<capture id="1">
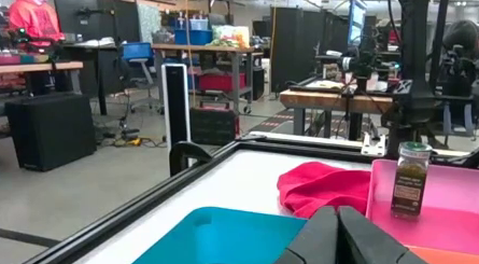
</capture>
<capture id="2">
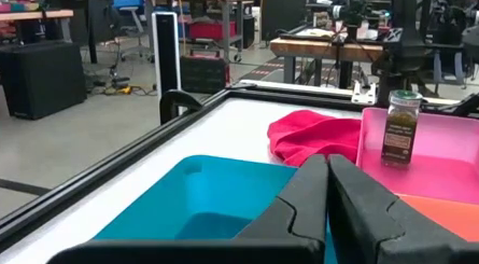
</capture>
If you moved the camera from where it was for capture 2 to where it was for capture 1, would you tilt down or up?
up

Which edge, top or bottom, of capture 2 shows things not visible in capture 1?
bottom

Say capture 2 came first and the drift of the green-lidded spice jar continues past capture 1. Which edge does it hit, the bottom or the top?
the bottom

